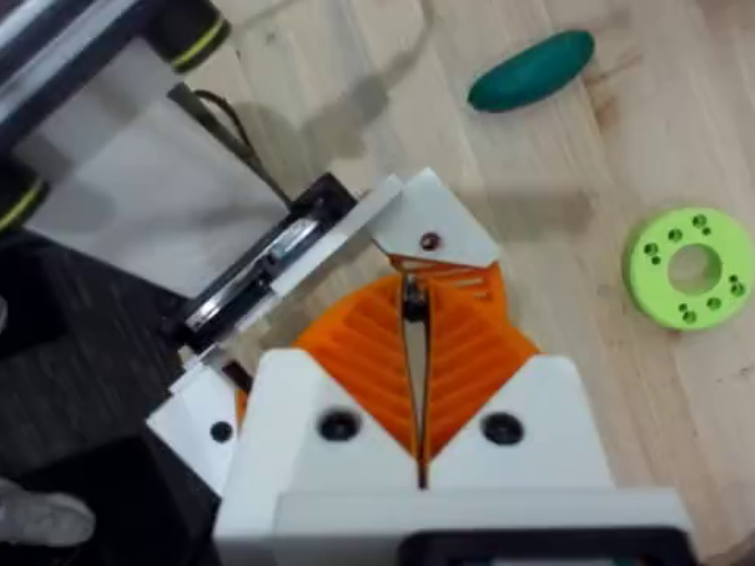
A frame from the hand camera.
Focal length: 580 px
- Compute the norm of the vector from the holder @ column 263, row 269 to the vegetable @ column 532, row 71. A rough figure will do. Spell it out.
- Ten inches
- How long is the vegetable @ column 532, row 71? A rough figure will do. Spell it out.
- Four inches
- Depth to the holder @ column 263, row 269, please. A rough figure will do. Spell it out.
- Ten inches
- is the vegetable @ column 532, row 71 thinner than 2 inches across
(yes/no)
- Yes
